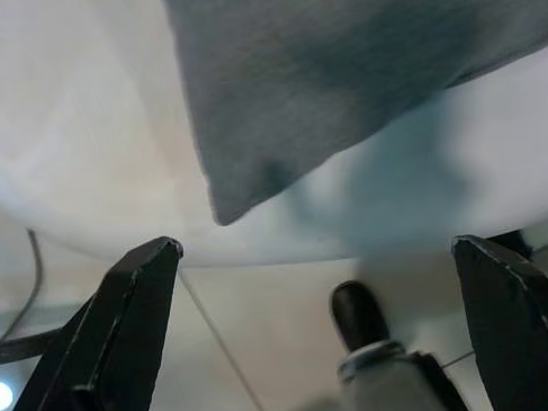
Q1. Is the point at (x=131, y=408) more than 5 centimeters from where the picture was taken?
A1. Yes

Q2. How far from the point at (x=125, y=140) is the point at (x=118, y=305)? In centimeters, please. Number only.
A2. 19.6

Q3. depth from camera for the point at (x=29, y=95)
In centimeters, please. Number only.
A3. 27.1

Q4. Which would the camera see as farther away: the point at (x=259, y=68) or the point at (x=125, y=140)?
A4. point at (x=125, y=140)

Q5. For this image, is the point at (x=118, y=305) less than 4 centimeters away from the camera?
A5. No

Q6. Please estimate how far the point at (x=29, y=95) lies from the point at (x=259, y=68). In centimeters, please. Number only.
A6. 14.8

